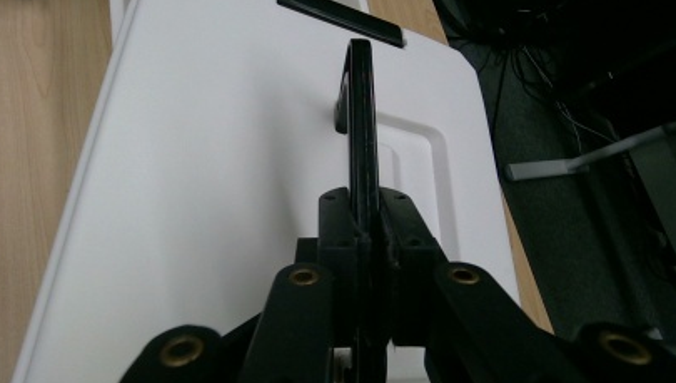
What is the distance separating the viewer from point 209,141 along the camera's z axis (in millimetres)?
173

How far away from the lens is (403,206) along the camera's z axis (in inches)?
3.75

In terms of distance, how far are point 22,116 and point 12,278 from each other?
130 millimetres

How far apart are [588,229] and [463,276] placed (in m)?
1.750

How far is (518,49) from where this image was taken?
5.439 feet

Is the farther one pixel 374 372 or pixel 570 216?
pixel 570 216

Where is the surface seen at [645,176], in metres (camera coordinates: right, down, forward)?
(1.089, -0.053, 1.297)

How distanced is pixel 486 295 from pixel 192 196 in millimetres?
133

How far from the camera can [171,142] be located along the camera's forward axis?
6.45 inches

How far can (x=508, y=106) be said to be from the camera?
153.0 cm

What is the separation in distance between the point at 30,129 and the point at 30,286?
0.126 metres

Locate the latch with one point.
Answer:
[338, 17]

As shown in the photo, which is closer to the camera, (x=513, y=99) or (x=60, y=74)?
(x=60, y=74)

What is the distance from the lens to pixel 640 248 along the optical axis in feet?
5.264

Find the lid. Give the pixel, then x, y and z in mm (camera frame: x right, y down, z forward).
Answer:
[212,159], at (-59, -15, 170)

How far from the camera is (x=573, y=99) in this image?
5.237ft

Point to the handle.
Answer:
(361,99)

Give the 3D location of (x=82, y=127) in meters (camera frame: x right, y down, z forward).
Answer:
(-0.218, -0.054, 0.304)

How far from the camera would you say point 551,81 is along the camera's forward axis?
5.475 feet

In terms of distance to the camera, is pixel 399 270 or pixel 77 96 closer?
pixel 399 270
